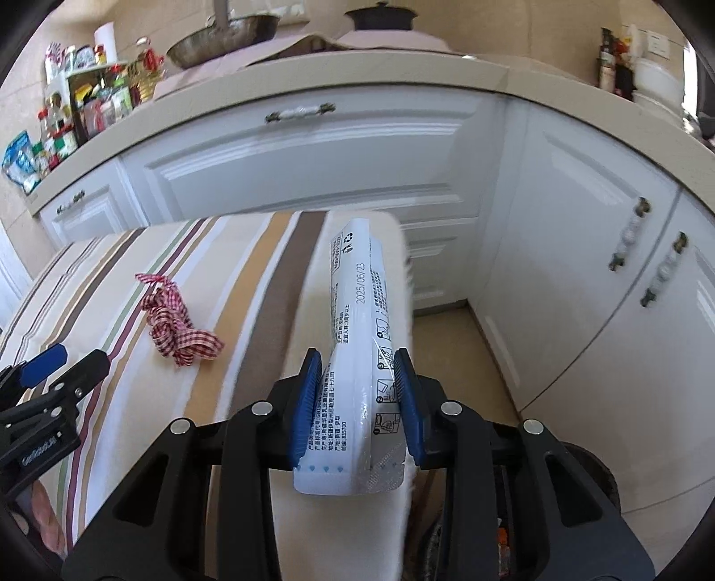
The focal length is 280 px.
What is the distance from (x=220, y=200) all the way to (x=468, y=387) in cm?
80.0

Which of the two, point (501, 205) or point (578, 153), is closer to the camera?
point (578, 153)

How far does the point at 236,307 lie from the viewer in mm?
192

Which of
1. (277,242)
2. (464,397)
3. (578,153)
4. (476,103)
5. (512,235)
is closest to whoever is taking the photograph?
(277,242)

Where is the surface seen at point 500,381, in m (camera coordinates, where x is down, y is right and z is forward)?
(0.279, 0.429, 0.720)

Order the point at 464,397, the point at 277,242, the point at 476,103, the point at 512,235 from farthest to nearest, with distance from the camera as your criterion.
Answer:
the point at 464,397
the point at 512,235
the point at 476,103
the point at 277,242

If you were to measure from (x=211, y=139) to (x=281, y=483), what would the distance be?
52.2 centimetres

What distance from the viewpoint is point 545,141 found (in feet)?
1.176

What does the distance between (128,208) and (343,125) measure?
1.614ft

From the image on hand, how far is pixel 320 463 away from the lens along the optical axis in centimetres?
8.5

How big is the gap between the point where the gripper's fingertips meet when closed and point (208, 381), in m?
0.100

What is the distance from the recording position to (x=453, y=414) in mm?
71

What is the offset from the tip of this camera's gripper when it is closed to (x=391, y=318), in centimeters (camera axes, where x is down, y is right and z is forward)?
(-1.7, 2.1, 5.2)

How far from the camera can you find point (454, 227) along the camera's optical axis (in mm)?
640

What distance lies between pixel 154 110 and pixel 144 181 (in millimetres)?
162

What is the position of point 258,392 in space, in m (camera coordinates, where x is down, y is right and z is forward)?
(0.060, -0.058, 0.143)

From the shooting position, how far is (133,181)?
0.401 m

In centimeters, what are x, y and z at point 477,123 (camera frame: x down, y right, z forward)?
(-33.5, 24.0, 44.8)

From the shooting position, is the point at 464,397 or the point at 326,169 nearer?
the point at 326,169

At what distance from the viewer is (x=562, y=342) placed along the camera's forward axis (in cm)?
41.7

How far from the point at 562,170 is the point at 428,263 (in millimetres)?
429

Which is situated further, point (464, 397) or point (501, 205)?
point (464, 397)

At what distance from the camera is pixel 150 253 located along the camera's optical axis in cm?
26.3

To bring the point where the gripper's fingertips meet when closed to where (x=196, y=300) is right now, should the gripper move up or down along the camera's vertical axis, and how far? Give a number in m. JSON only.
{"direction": "up", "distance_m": 0.026}

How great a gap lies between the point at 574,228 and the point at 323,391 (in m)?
0.475

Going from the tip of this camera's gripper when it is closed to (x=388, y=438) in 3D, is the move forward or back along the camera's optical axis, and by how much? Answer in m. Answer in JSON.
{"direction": "back", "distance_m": 0.037}

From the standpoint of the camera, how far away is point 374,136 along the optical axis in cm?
45.6
